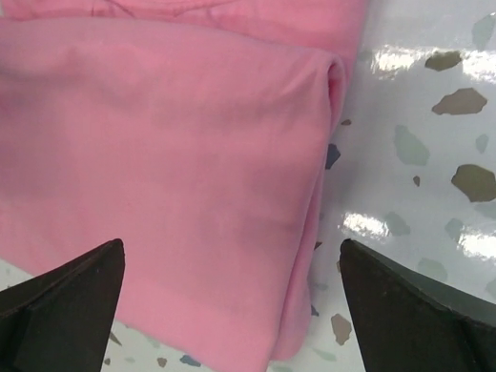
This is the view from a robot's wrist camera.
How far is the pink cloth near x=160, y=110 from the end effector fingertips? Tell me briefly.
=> The pink cloth near x=160, y=110 lies roughly 9.4cm from the fingertips.
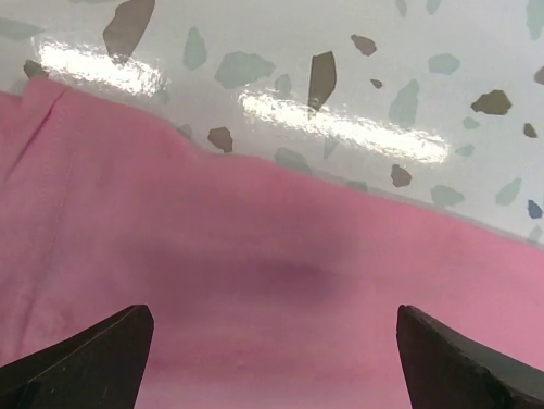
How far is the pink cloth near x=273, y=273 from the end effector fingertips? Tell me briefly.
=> The pink cloth near x=273, y=273 lies roughly 3.9cm from the fingertips.
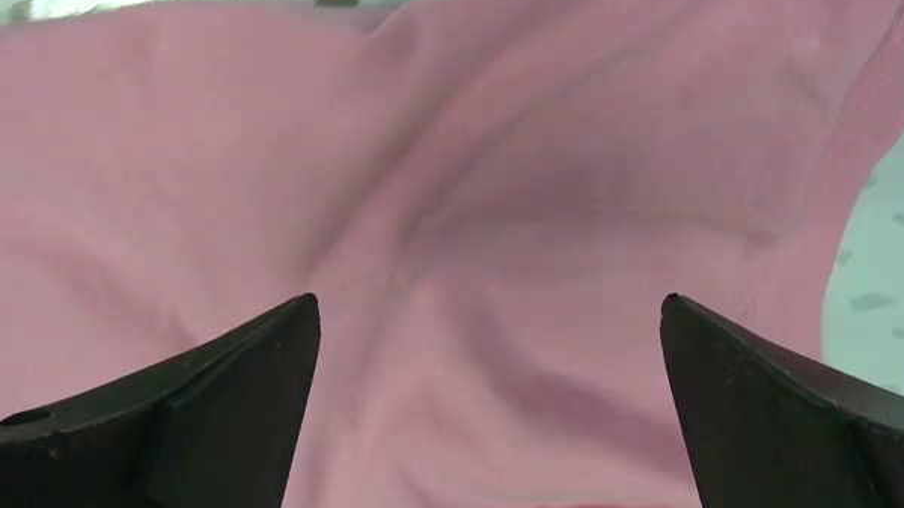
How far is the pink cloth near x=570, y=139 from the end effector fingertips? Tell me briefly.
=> The pink cloth near x=570, y=139 lies roughly 6.1cm from the fingertips.
